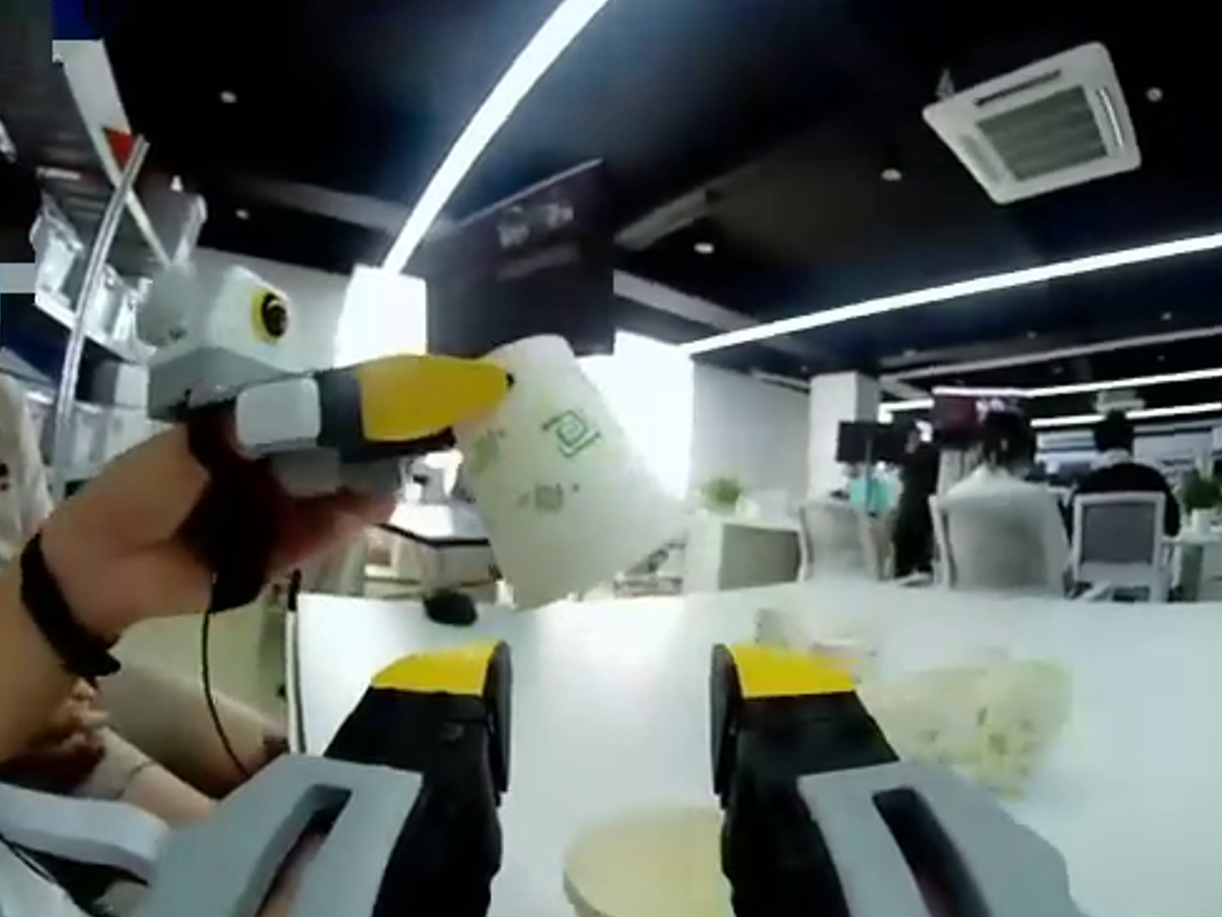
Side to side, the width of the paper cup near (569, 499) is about 5.2 centimeters.
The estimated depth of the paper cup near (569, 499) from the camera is 15.7 centimeters.
